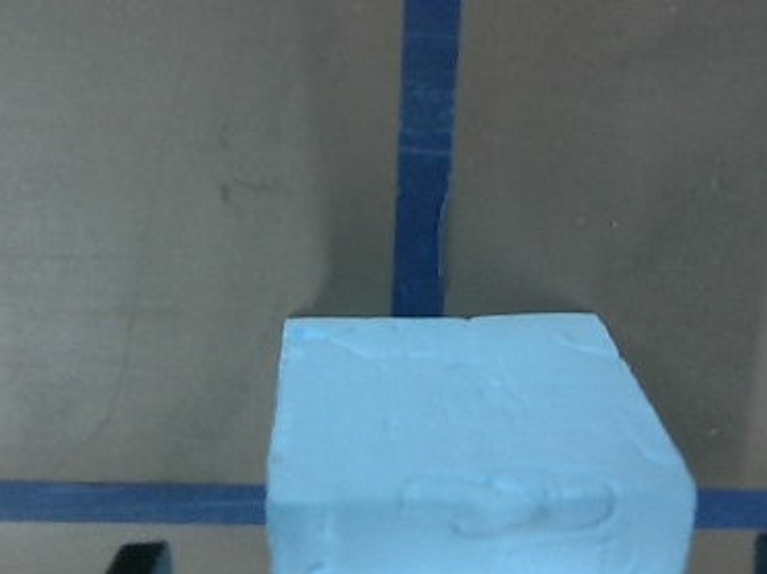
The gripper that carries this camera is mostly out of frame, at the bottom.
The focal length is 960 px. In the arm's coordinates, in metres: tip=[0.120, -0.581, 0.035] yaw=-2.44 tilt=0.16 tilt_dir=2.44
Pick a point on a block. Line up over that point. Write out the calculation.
Block: at (480, 486)
Spot straight below the gripper: (457, 558)
Offset right in the image ≈ 0.001 m
Offset up in the image ≈ 0.026 m
Image right, in the arm's axes = (cos(yaw), sin(yaw)) = (cos(-2.44), sin(-2.44)) = (-0.764, -0.645)
Image up, in the arm's axes = (-sin(yaw), cos(yaw)) = (0.645, -0.764)
Move = offset right × image right + offset up × image up = 0.001 × (-0.764, -0.645) + 0.026 × (0.645, -0.764) = (0.016, -0.021) m
Goal = tip + move = (0.120, -0.581) + (0.016, -0.021) = (0.136, -0.602) m
Length of the move = √(0.016² + (-0.021)²) = 0.026 m
Lined up to begin with (within 0.02 m)? 0.026 ≥ 0.02, so no
